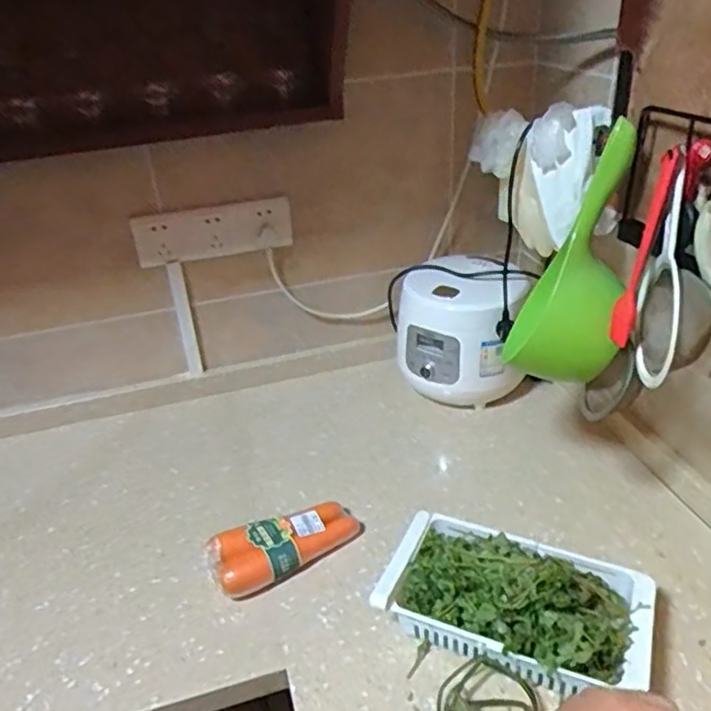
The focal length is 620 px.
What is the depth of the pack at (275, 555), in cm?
82.7
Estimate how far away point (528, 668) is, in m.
0.666
